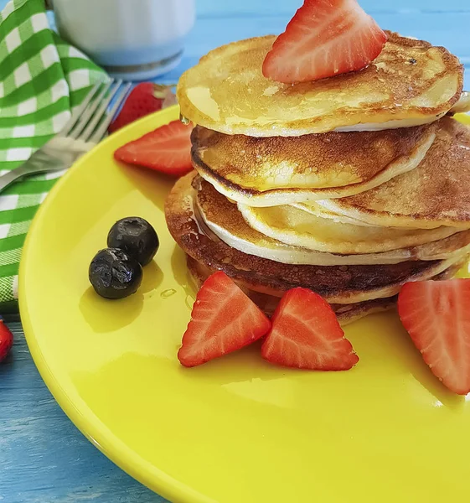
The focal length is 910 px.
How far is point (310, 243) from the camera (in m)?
0.28
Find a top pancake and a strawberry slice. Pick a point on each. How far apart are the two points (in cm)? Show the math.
Top pancake: at (322, 101), depth ≈ 27.5 cm
Strawberry slice: at (307, 334), depth ≈ 27.5 cm
Gap in the image plane ≈ 7.0 cm
Depth gap = 27.5 − 27.5 = 0.0 cm
Straight-line distance = √(gap in the image plane² + depth gap²) = √(7.0² + 0.0²) = 7.0 cm
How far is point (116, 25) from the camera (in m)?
0.44
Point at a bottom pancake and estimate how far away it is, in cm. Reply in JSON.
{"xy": [339, 310], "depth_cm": 29.5}
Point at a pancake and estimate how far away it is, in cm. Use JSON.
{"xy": [288, 273], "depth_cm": 29.4}
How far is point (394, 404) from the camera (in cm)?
26.6
